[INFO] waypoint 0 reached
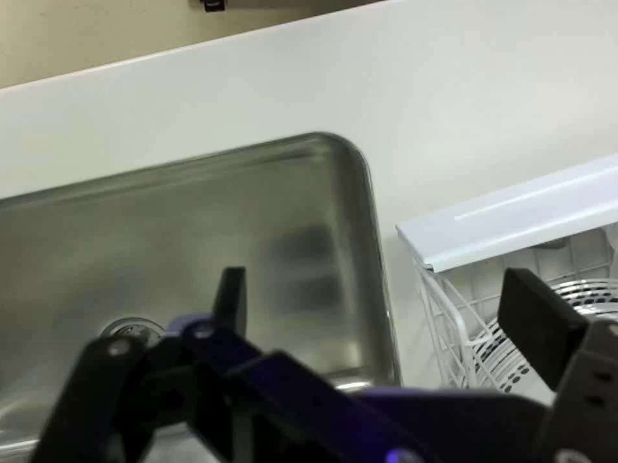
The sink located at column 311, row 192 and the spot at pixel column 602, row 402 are 53.7 cm apart.
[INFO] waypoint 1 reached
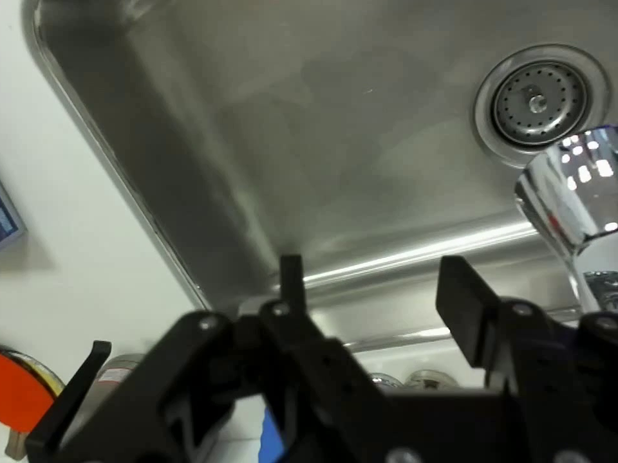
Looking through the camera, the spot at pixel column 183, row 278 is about 48.6 cm away.
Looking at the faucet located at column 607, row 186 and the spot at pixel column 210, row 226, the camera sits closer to the faucet located at column 607, row 186.
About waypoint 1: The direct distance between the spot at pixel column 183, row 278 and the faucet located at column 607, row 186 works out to 39.6 cm.
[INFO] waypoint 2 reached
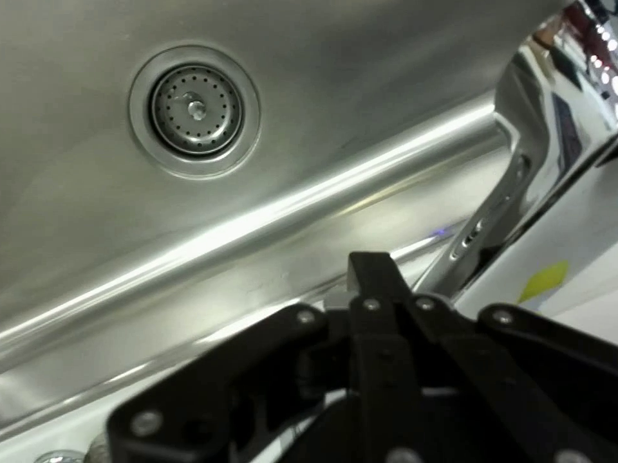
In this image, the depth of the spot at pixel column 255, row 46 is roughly 39.6 cm.
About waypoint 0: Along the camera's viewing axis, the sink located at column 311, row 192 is 61.6 cm out.
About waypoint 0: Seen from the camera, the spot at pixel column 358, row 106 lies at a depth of 50.5 cm.
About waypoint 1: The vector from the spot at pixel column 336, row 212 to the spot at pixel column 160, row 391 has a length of 47.4 cm.
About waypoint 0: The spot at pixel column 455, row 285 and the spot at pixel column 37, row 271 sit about 56.6 cm from each other.
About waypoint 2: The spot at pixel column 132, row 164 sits 41.6 cm from the camera.
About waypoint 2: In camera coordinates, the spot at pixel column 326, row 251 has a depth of 43.8 cm.
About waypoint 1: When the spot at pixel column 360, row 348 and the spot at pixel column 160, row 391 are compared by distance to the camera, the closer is the spot at pixel column 160, row 391.
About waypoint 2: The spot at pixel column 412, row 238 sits 43.8 cm from the camera.
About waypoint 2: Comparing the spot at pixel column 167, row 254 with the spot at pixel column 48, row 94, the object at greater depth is the spot at pixel column 167, row 254.
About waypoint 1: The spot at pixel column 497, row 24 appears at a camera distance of 42.9 cm.
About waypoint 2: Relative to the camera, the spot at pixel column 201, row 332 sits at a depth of 43.3 cm.
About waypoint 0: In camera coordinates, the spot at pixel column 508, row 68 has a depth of 51.5 cm.
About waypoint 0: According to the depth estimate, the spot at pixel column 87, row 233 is 62.4 cm from the camera.
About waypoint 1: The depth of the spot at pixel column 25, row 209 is 49.0 cm.
